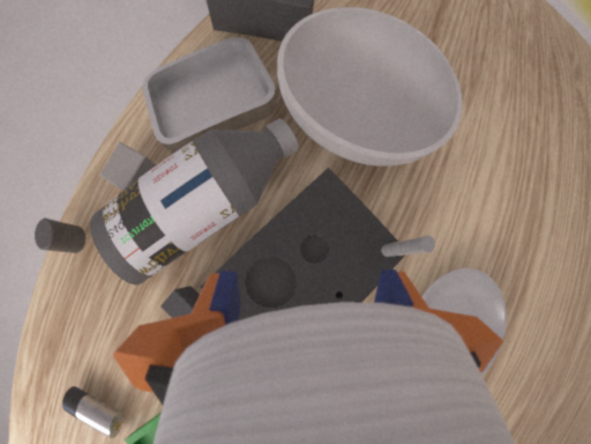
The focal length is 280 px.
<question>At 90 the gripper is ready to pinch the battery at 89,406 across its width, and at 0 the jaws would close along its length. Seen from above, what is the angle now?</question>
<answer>~15 deg.</answer>
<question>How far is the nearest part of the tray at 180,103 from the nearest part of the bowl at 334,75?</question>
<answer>~9 millimeters.</answer>
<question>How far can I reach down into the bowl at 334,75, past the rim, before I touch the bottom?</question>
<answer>~58 millimeters.</answer>
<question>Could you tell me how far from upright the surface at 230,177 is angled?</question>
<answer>~61 deg.</answer>
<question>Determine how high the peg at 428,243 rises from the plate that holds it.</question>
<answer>~64 millimeters.</answer>
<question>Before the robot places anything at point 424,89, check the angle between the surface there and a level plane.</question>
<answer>~51 deg.</answer>
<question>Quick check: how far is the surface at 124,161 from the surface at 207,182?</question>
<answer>~99 millimeters.</answer>
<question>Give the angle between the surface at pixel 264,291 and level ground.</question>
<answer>~0 deg.</answer>
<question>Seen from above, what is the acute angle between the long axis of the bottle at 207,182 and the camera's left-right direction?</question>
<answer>~34 deg.</answer>
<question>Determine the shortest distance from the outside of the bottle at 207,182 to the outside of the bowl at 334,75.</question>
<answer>~9 millimeters.</answer>
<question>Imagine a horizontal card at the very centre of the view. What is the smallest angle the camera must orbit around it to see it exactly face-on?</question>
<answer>~9 deg.</answer>
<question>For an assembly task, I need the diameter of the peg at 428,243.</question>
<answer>~10 millimeters.</answer>
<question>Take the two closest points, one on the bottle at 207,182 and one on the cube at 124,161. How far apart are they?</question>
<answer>~4 millimeters.</answer>
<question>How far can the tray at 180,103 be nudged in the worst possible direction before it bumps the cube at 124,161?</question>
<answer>~18 millimeters.</answer>
